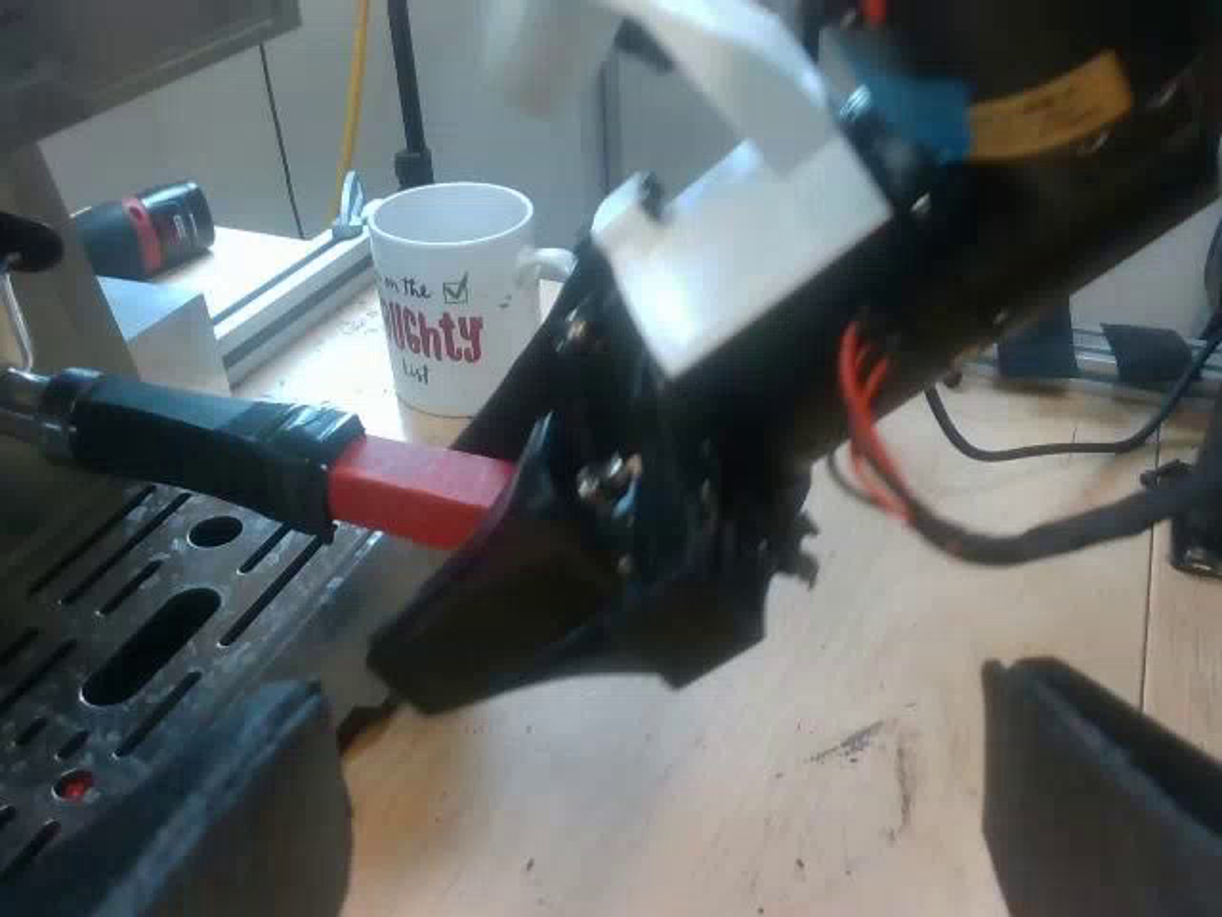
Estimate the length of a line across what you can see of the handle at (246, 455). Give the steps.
Physical size ≈ 2.8 cm
Edge pixels: (232, 503), (263, 399)
Apparent size = √((263 - 232)² + (503 - 399)²) = 109 px
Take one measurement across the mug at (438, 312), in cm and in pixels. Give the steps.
Physical size ≈ 8.0 cm
Edge pixels: (382, 322), (540, 296)
Apparent size = √((540 - 382)² + (322 - 296)²) = 160 px
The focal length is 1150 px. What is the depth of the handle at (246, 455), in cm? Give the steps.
Depth = focal length × physical size / apparent size = 1150 × 2.8 / 109 = 29.5 cm
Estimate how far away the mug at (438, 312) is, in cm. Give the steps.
Depth = focal length × physical size / apparent size = 1150 × 8.0 / 160 = 57.5 cm
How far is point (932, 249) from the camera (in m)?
0.201
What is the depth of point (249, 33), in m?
0.330
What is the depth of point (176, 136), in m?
1.384
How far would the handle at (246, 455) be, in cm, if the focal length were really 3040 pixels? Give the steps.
Depth = focal length × physical size / apparent size = 3040 × 2.8 / 109 = 78.1 cm
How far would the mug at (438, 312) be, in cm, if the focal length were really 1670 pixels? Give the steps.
Depth = focal length × physical size / apparent size = 1670 × 8.0 / 160 = 83.5 cm
